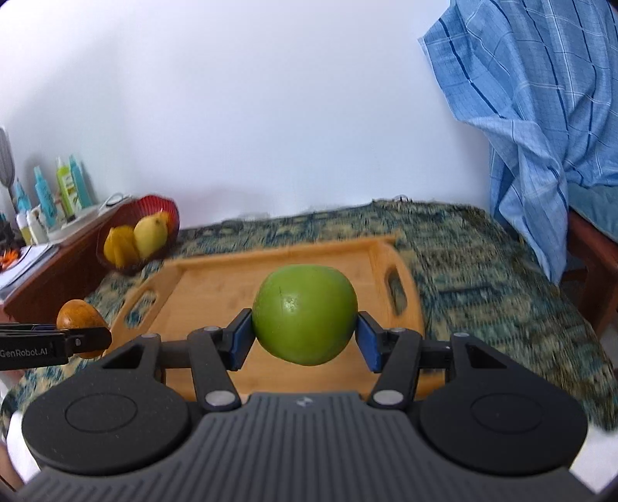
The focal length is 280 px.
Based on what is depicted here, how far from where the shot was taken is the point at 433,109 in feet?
1.886

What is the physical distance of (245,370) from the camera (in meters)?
0.261

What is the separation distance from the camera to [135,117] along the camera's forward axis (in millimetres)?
644

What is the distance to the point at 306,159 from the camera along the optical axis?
0.666 meters

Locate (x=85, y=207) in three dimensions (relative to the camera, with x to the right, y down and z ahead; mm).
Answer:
(-696, -123, 713)

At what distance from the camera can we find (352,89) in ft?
1.901

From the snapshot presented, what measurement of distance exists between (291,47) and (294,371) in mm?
641

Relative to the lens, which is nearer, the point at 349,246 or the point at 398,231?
the point at 349,246

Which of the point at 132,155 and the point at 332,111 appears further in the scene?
the point at 132,155

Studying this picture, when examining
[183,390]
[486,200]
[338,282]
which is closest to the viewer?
[338,282]

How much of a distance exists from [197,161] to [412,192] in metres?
0.553

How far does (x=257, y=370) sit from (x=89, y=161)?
0.888m

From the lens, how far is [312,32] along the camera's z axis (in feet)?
1.711

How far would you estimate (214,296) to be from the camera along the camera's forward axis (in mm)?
378

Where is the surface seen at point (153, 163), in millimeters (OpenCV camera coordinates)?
(-426, -230, 702)

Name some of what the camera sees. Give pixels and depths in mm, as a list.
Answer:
- green apple [304, 314]: 116 mm

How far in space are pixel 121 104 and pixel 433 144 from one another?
2.778ft

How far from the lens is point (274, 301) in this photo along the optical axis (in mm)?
122
